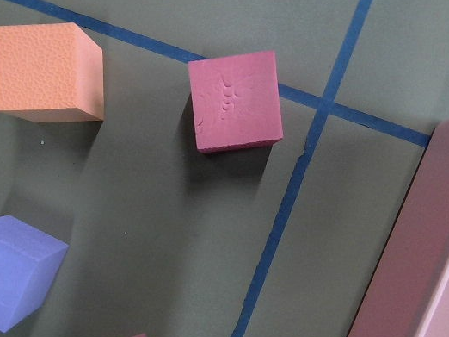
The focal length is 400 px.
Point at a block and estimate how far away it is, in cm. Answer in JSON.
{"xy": [4, 263], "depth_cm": 28.8}
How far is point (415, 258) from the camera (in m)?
0.267
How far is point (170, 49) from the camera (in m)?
0.333
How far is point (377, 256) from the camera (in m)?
0.325
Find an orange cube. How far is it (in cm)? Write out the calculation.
Pixel: (48, 65)
Edge pixels: (48, 24), (50, 121)
Size in the image = √((50 − 48)² + (121 − 24)²) = 97 px
Actual size ≈ 7.3 cm
Distance from the camera = focal length × actual size ÷ size in the image = 400 × 7.3 ÷ 97 = 30.1 cm
